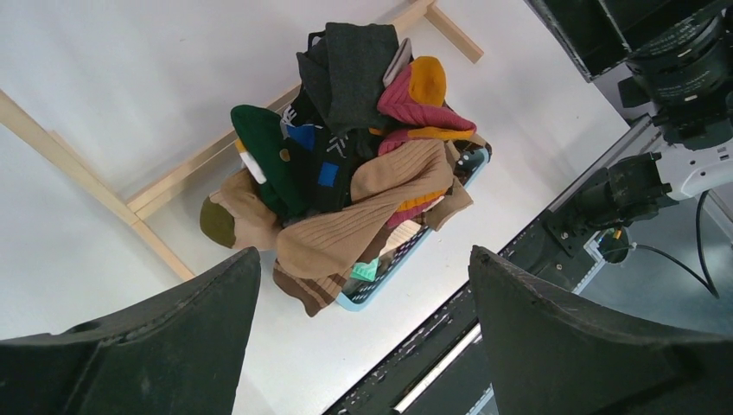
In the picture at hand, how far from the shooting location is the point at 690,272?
26.39 inches

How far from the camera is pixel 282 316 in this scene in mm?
454

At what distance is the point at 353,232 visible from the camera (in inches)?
14.87

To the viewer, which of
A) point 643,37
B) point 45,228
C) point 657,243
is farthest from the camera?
point 657,243

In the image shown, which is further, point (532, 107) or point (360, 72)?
point (532, 107)

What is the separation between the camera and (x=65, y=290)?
1.308 ft

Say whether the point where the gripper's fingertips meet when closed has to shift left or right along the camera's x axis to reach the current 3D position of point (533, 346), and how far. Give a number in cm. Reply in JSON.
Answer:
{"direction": "right", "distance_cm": 4.2}

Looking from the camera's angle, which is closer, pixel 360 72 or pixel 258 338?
pixel 360 72

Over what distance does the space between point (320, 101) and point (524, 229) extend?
1.354ft

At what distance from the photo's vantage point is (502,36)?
72.4cm

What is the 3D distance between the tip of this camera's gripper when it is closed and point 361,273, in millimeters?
272

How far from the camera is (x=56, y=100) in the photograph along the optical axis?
0.46m

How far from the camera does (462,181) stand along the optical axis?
0.48 meters

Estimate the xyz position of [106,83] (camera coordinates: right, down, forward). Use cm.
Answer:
(-34.1, -16.4, 48.0)

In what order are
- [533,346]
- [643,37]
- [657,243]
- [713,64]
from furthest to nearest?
1. [657,243]
2. [713,64]
3. [643,37]
4. [533,346]

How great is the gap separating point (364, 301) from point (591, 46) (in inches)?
12.03

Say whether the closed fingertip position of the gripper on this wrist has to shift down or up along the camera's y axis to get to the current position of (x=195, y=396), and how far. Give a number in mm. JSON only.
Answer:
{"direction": "down", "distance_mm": 29}

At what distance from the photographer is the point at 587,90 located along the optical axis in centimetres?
75.0

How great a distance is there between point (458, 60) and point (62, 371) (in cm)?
71.5

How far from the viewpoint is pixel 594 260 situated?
60.9 cm

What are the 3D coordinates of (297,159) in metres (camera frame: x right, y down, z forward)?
(-0.074, -0.052, 0.388)

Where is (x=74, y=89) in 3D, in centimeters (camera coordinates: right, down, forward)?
(-37.2, -15.2, 46.6)

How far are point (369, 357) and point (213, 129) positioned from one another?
0.37m

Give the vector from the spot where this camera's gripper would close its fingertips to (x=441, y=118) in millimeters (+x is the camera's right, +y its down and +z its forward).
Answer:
(65, -96, 174)

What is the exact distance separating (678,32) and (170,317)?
30.9 cm

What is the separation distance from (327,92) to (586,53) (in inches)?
8.35
